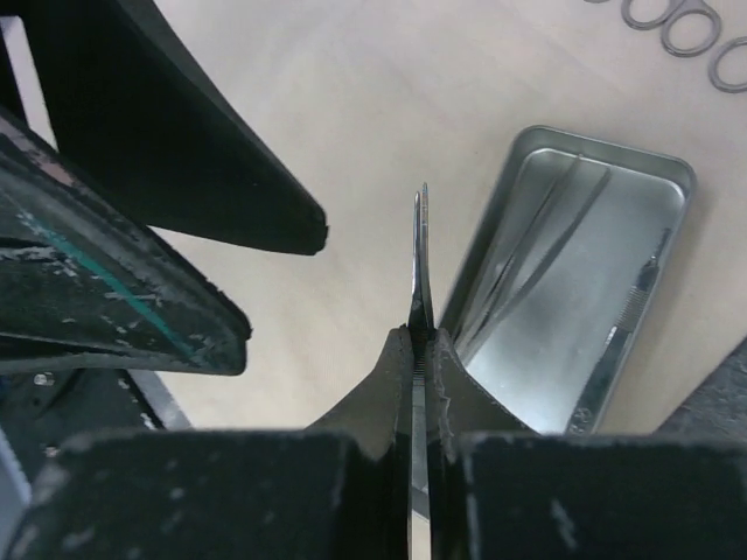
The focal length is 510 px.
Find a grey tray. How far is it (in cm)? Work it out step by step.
Pixel: (544, 312)
Opposite edges: (473, 241), (644, 309)
Apparent size = sqrt((644 - 473)^2 + (309 - 241)^2) = 184 px
True size ≈ 9.2 cm
Distance = focal length * true size / apparent size = 510 * 9.2 / 184 = 25.5 cm
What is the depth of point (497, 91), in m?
0.288
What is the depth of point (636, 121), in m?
0.260
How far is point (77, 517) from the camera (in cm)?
3.1
